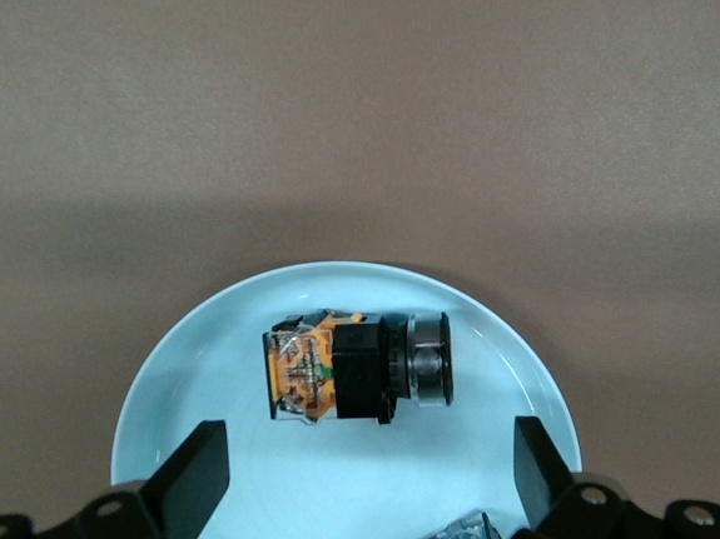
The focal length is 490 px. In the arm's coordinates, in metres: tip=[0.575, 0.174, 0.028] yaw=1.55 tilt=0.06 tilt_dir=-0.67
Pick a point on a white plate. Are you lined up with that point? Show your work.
White plate: pixel (334, 479)
Going straight down, the gripper lands at: (376, 412)
Error right in the image ≈ -0.022 m
Error up in the image ≈ -0.044 m
Image right, in the arm's axes = (cos(yaw), sin(yaw)) = (cos(1.55), sin(1.55)) = (0.021, 1.000)
Image up, in the arm's axes = (-sin(yaw), cos(yaw)) = (-1.000, 0.021)
Move = error right × image right + error up × image up = -0.022 × (0.021, 1.000) + (-0.044) × (-1.000, 0.021) = (0.044, -0.023) m
New position = tip + move = (0.575, 0.174) + (0.044, -0.023) = (0.619, 0.151) m
Length of the move = √(0.044² + (-0.023)²) = 0.050 m
Lined up (within 0.02 m)? 0.050 ≥ 0.02, so no
